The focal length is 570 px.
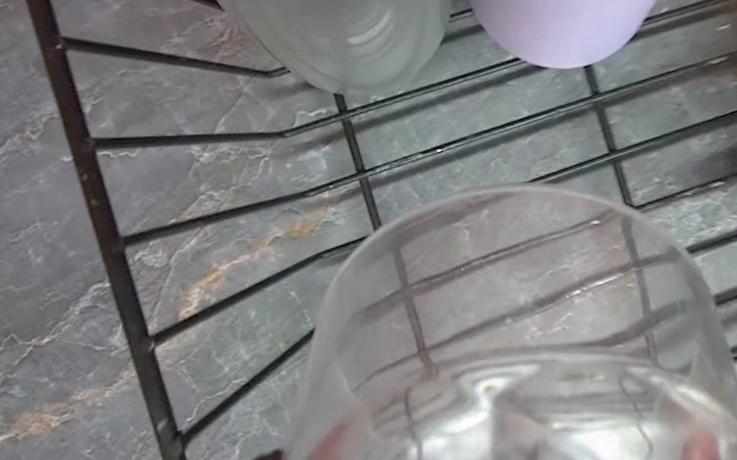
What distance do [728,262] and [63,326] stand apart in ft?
1.021

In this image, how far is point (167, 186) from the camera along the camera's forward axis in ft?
0.961

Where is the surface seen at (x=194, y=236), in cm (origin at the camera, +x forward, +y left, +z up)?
(29.4, 7.4, -0.1)

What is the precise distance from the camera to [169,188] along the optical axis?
293mm

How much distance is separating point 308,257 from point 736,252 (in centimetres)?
21.0

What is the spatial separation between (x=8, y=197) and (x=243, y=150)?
0.102 m

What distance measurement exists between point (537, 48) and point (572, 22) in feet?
0.102

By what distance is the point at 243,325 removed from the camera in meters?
0.294

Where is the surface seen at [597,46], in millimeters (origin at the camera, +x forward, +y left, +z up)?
(210, -92, 69)

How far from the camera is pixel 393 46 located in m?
0.206

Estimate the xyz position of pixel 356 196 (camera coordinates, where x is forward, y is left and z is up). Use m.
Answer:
(0.280, 0.003, 0.016)

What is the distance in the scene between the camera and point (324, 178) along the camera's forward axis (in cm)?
28.1

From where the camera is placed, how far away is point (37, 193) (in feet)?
0.989

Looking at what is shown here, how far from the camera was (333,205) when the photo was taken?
282 millimetres

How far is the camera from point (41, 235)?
0.303 m

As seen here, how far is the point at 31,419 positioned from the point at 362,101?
195mm

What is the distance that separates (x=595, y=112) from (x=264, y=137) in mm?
157

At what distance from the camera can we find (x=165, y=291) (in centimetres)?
29.7
